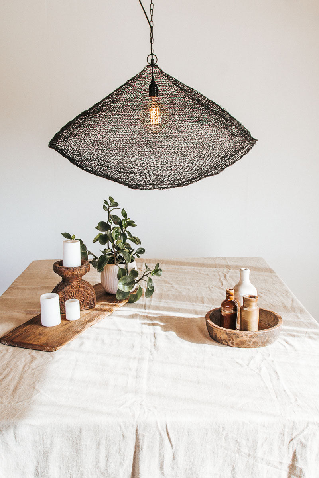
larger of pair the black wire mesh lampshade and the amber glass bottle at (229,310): the black wire mesh lampshade
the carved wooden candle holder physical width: 0.5 ft
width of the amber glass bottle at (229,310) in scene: 0.2 ft
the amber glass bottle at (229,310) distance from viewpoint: 7.1 ft
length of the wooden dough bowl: 0.8 ft
